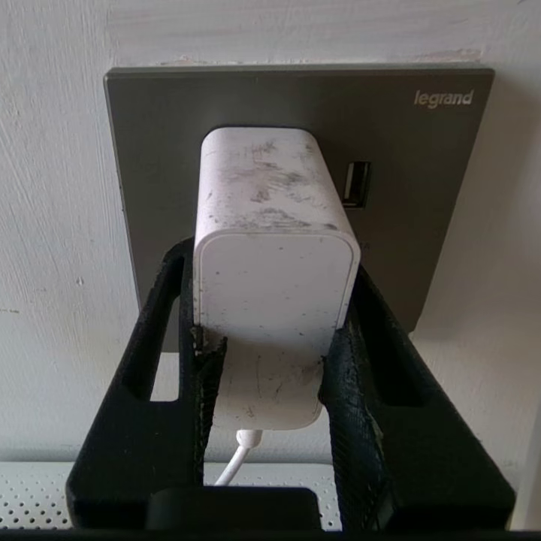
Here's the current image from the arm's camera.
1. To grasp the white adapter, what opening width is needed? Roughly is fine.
3 centimeters
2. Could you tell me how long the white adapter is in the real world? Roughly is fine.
7 centimeters
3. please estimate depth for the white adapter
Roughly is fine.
9 centimeters
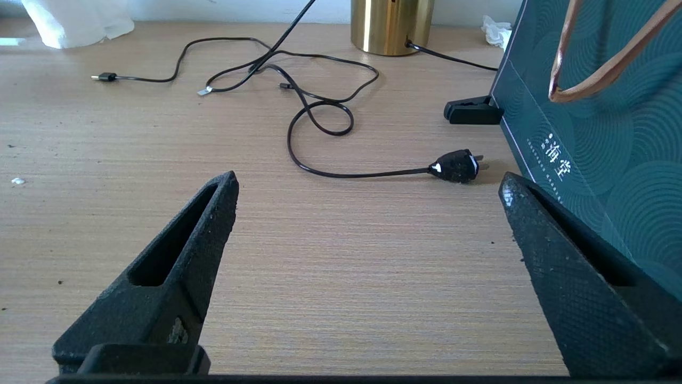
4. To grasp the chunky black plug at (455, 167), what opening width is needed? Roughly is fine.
4 centimeters
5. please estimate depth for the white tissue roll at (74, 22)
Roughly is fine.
51 centimeters
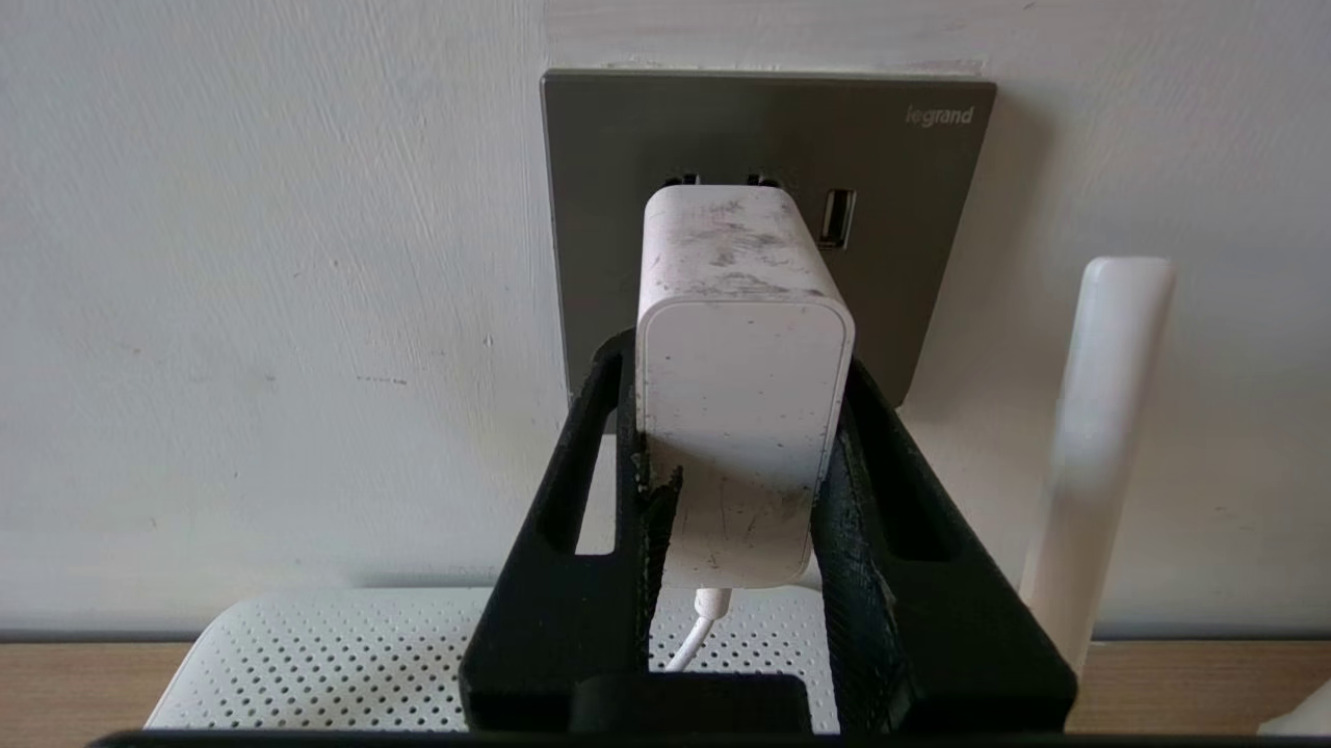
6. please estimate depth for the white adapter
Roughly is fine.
9 centimeters
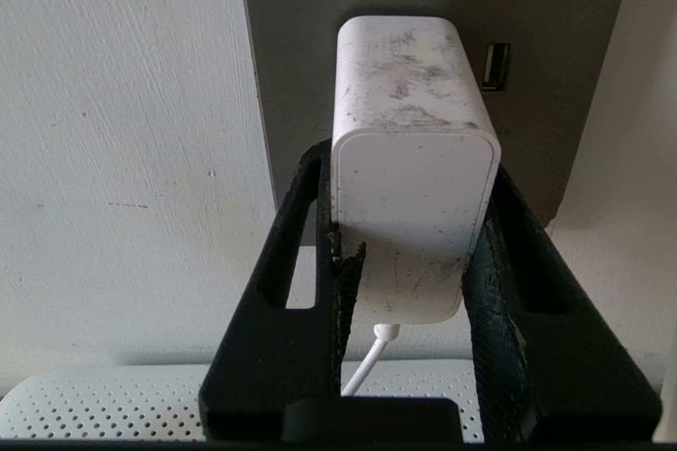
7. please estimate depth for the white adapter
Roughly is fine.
9 centimeters
